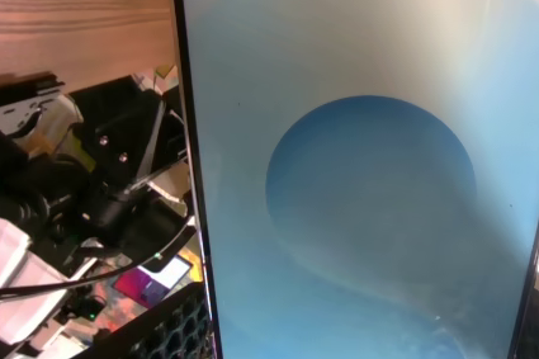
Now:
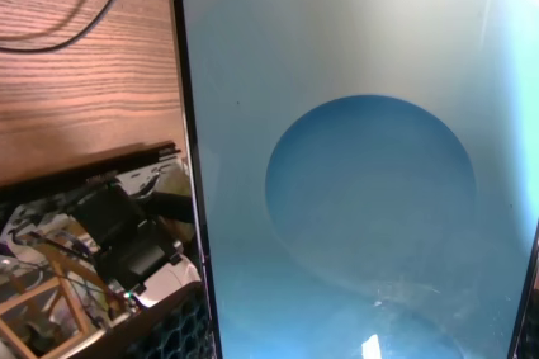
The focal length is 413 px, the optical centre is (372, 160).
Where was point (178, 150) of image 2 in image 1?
[60, 82]
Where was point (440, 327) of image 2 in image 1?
moved
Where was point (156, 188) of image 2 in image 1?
[39, 126]
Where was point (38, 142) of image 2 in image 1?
out of view
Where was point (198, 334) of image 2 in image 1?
on the gripper
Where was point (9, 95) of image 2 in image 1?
out of view
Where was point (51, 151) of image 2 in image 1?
out of view
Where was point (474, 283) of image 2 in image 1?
moved
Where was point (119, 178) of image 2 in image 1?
out of view
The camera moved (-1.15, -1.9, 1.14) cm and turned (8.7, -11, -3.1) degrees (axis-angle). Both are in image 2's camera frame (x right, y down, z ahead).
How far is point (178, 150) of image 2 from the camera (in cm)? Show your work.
Match in image 1: (60, 82)
Lens distortion: small
Without the rotation = (60, 82) rotated by (-8.7, 11, 3.1) degrees = (176, 138)
Disparity in y = 138 - 150 = -12 px
Pixels from centre = 138 - 160 = -22 px
Depth = (focal length · move down - pixels from centre · move ahead) / disparity = (413 · (-1.9) - (-22) · 1.14) / (-12) = (-784.7 - (-25.08)) / (-12) = -759.62 / (-12) = 63.3 cm
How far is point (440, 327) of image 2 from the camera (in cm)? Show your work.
Match in image 1: it moved, so can't triangulate
Depth ≈ 8.9 cm
